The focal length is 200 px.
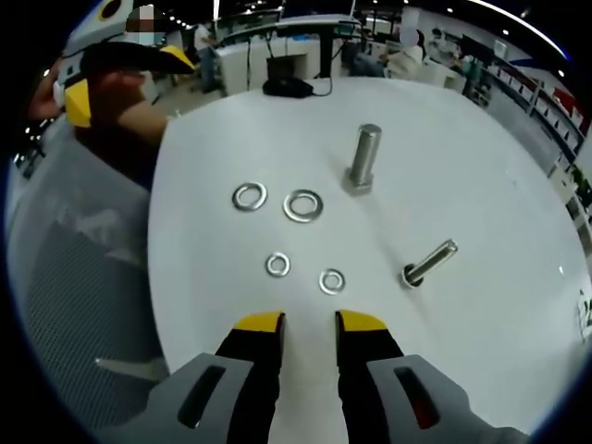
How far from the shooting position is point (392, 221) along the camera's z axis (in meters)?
0.168

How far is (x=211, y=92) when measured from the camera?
8.610 feet

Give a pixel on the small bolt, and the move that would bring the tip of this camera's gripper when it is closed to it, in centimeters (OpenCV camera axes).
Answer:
[427,264], offset (7.8, -3.7, -1.7)

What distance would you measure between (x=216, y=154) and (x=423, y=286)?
0.273m

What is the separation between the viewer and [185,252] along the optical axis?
15.5 centimetres

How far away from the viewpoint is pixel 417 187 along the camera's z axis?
0.192 metres

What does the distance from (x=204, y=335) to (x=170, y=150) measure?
0.284 metres

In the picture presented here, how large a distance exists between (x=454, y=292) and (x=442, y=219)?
0.257 feet

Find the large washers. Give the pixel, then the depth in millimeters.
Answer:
(304, 206), 179 millimeters

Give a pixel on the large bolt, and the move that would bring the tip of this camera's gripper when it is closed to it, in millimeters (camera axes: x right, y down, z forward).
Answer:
[363,157], offset (47, -120, 29)

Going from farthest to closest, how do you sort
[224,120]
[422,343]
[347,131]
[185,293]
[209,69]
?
[209,69] → [224,120] → [347,131] → [185,293] → [422,343]

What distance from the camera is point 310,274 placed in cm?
14.5

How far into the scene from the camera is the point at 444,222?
0.547ft

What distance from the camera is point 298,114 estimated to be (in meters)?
0.282

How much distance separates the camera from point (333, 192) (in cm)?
18.7

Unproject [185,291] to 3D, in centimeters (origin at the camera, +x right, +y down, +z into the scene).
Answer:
(-9.8, 5.5, 13.6)

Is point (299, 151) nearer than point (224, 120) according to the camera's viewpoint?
Yes

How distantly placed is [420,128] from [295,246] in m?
0.310

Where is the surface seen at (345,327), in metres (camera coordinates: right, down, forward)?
(0.020, 0.048, 0.083)

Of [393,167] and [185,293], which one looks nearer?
[185,293]

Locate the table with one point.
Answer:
(481, 139)
